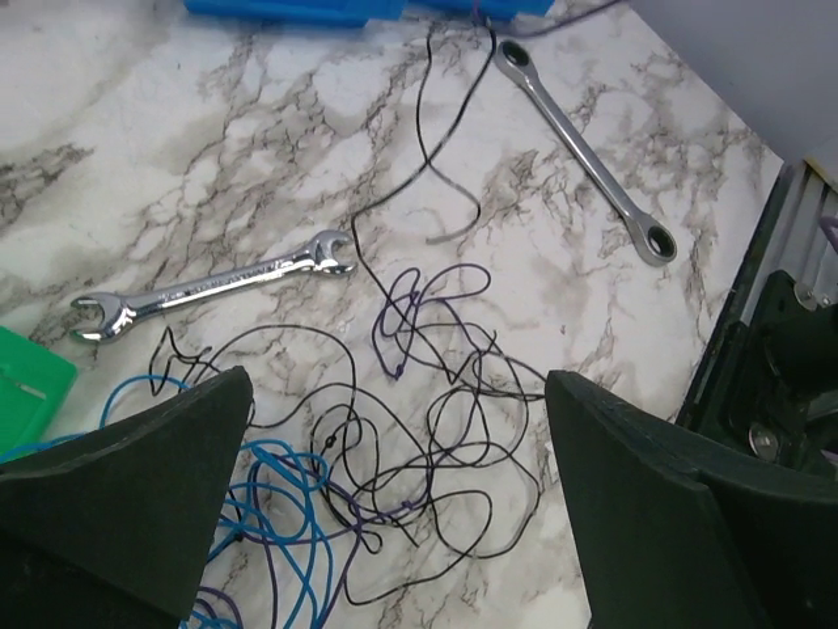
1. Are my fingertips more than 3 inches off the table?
yes
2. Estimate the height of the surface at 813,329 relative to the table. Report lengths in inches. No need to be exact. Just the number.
2
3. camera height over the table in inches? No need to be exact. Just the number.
10
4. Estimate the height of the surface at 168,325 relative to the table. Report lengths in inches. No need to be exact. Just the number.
0
